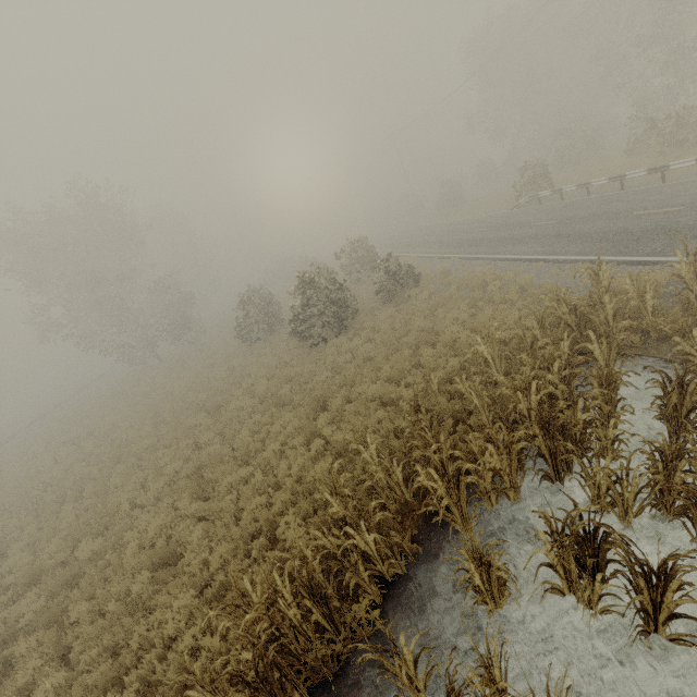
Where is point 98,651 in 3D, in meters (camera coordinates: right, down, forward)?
(-5.11, 6.20, 7.12)

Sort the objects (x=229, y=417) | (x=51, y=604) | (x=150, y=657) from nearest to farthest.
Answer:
(x=150, y=657) → (x=51, y=604) → (x=229, y=417)

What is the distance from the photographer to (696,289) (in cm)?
744

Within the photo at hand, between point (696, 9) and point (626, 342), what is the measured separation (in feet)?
92.4

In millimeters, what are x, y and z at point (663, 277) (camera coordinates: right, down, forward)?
(7951, -1799, 8789)

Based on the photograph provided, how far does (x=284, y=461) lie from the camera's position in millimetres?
9805

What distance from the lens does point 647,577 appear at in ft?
11.9

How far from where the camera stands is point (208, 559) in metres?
8.15

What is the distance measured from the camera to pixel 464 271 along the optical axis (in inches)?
730

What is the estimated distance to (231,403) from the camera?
1623 cm

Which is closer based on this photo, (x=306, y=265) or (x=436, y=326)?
(x=436, y=326)

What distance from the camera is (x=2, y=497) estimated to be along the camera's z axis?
65.3 feet

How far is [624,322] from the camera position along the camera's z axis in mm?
6609

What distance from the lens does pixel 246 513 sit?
8719mm

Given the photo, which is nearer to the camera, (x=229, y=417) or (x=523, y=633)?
(x=523, y=633)

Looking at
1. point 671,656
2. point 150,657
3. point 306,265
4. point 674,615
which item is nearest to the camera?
point 674,615

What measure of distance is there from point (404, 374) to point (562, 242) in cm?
1001

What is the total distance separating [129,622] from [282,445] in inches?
216

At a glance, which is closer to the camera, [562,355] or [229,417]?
[562,355]

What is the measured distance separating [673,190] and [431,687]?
768 inches
